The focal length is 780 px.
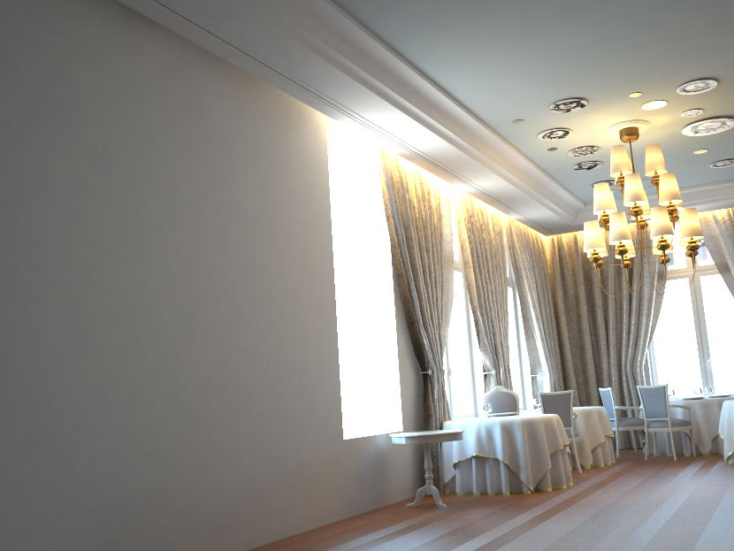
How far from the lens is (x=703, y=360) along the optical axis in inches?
548

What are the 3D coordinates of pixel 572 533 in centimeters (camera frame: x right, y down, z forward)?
(162, 204, 617)

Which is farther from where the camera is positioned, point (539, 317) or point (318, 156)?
point (539, 317)

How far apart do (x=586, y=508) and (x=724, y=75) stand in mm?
4771

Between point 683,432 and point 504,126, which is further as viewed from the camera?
point 683,432

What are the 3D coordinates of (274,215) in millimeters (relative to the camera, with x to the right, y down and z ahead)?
(-869, -566, 7397)

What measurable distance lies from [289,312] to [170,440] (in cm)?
196

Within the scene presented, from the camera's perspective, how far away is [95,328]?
5.34 metres

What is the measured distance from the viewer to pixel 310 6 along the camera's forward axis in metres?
6.26

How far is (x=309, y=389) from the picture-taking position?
7.54 m

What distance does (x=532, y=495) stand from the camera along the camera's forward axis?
8.57 meters

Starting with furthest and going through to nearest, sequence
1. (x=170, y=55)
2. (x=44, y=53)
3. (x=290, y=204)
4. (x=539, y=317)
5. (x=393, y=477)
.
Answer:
(x=539, y=317)
(x=393, y=477)
(x=290, y=204)
(x=170, y=55)
(x=44, y=53)

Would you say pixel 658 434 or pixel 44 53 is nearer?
pixel 44 53

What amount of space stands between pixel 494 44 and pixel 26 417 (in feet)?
16.6

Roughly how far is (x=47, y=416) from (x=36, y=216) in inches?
49.7

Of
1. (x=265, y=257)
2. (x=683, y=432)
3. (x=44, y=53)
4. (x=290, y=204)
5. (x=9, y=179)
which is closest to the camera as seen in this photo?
(x=9, y=179)

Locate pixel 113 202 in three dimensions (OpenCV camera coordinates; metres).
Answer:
(-1.81, -0.52, 5.62)

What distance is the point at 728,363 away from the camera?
770 inches

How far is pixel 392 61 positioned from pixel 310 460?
383 cm

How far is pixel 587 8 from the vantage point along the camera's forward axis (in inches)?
262

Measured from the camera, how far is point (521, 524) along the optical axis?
22.3ft

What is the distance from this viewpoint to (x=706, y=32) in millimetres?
7241

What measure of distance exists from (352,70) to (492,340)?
227 inches
